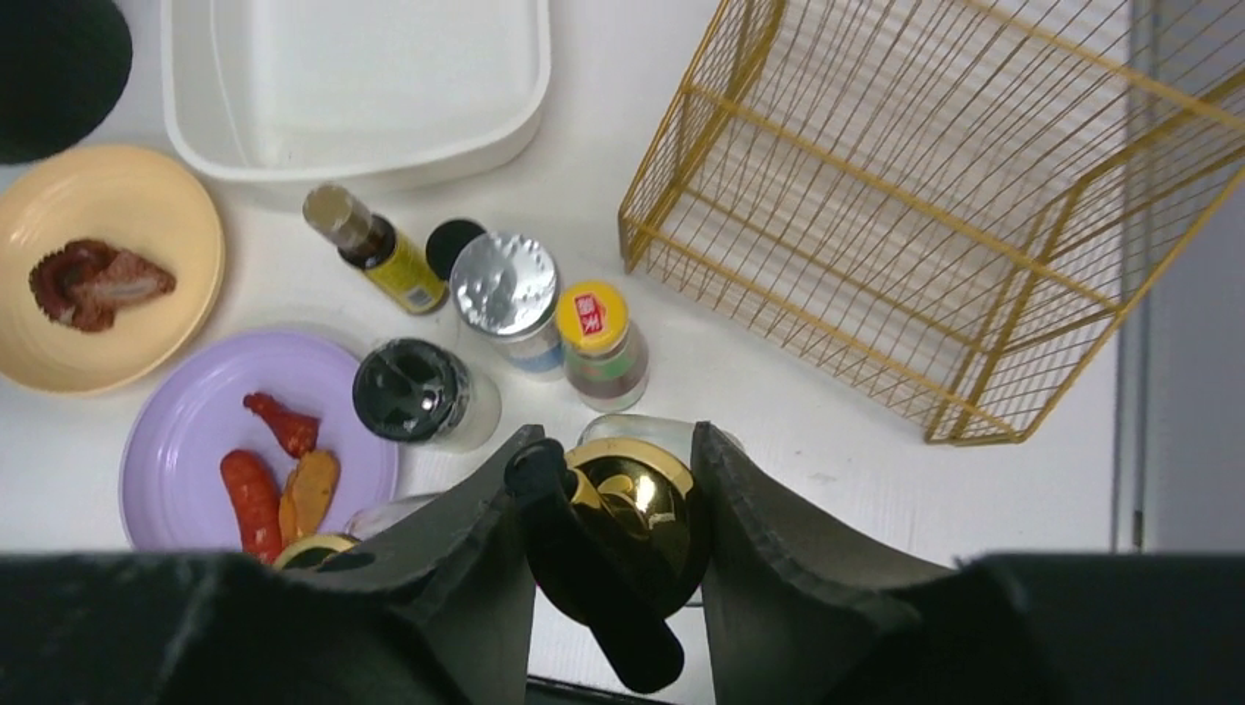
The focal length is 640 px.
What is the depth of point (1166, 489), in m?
0.452
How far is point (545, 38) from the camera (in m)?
0.439
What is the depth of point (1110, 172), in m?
0.453
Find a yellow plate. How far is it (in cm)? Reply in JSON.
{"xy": [110, 191], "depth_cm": 50.7}
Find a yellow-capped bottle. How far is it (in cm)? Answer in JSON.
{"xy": [378, 250], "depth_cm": 38.1}
